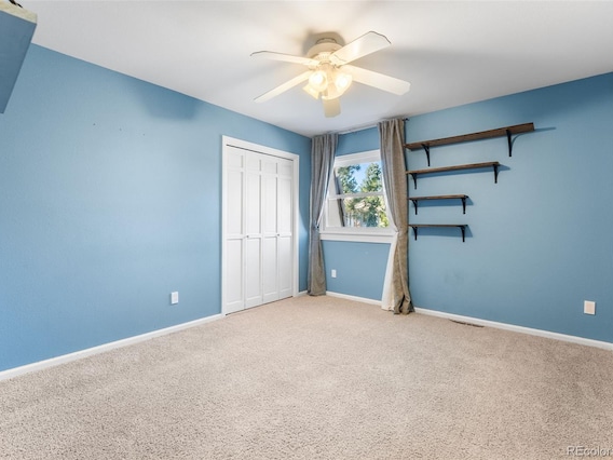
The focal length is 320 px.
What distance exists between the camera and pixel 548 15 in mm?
2049

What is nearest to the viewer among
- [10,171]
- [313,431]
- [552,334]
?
[313,431]

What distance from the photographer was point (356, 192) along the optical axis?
4.58 metres

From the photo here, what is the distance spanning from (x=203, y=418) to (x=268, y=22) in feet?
7.98

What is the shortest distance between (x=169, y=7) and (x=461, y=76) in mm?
2420

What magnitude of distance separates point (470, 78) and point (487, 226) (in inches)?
59.4

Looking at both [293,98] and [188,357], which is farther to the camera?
[293,98]

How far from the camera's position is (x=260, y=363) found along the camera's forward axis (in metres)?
2.43

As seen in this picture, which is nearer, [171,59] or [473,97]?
[171,59]

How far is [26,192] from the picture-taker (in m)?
2.20

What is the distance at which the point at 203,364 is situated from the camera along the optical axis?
2.40m

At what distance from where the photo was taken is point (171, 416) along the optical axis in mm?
1751

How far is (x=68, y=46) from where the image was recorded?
7.42 feet

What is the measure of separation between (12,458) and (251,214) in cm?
298

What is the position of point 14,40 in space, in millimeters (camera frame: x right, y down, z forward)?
(-508, -329, 524)

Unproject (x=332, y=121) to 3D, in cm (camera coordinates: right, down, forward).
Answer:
(33, -140, 410)

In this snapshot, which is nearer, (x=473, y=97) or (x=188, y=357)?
(x=188, y=357)

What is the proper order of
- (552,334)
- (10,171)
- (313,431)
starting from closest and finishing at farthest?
(313,431), (10,171), (552,334)

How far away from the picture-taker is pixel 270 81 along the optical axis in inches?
113

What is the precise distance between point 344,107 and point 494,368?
2.84 meters

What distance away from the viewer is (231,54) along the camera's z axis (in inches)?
95.2

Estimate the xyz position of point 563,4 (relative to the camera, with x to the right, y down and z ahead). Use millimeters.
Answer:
(1527, -1340, 1958)

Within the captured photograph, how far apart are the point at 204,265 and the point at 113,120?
1626mm
